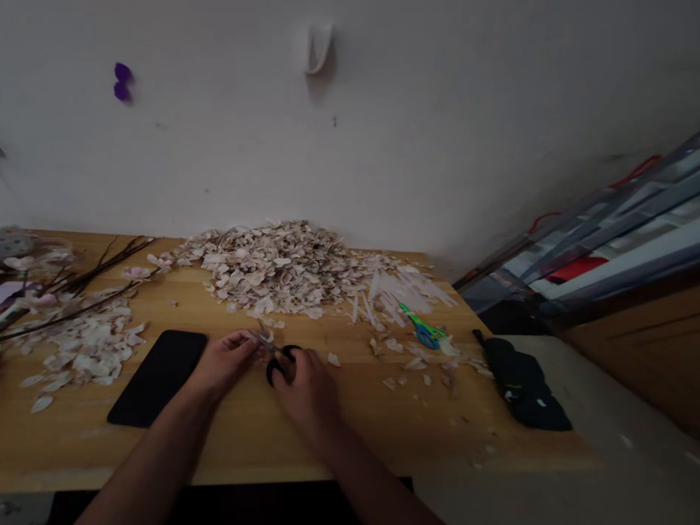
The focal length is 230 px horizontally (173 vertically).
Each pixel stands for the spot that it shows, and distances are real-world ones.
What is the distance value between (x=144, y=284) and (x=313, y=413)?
1.485ft

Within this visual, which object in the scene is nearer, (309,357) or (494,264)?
(309,357)

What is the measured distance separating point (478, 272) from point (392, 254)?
0.29 m

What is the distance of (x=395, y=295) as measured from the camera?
0.61 metres

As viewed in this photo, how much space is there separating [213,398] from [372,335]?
0.31 meters

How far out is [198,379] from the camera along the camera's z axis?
0.26 metres

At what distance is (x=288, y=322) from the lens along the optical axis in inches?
17.67

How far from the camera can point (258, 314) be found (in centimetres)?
43.9

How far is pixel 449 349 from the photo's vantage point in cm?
52.2

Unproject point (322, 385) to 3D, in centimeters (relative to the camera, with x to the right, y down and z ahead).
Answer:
(-3.9, 22.6, 32.4)

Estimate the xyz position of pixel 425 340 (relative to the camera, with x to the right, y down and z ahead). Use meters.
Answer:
(0.139, 0.205, 0.524)

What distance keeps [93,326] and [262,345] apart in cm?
31.5

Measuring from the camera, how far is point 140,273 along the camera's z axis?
370 mm

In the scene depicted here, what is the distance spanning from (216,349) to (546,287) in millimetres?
2287

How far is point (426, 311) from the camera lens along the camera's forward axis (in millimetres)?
600

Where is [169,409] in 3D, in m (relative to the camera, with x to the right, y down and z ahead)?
(-0.215, 0.239, 0.232)

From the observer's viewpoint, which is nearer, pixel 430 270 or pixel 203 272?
pixel 203 272

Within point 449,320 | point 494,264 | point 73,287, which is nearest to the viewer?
point 73,287

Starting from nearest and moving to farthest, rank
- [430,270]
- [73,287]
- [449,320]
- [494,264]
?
[73,287] < [449,320] < [430,270] < [494,264]

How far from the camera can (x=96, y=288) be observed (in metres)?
0.35

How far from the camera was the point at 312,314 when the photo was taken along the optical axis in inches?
18.95

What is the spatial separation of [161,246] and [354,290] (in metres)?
0.52
